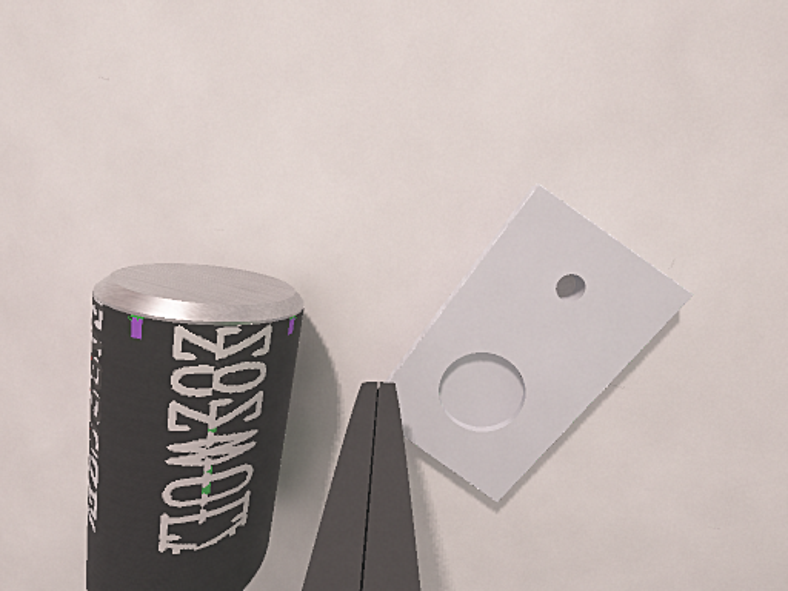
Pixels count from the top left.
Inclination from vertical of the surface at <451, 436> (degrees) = 90
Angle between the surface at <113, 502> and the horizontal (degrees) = 9
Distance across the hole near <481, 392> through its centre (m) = 0.036
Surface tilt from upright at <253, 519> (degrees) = 18
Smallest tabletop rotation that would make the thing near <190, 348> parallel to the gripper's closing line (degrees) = 78
